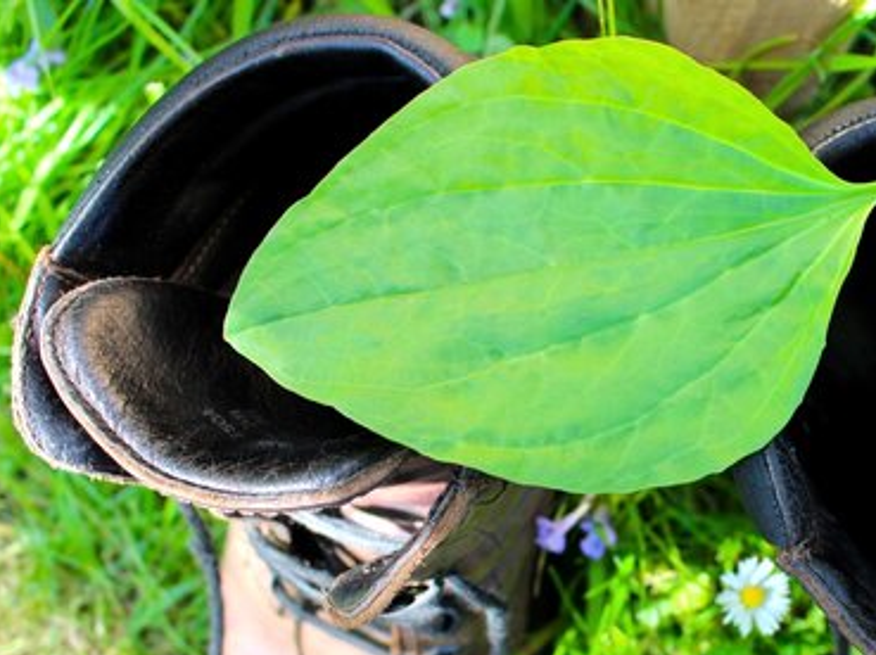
> how far away is the boot tongue at (198,402) from the camera in this shot
(1) 23 in (2) 11 in
1
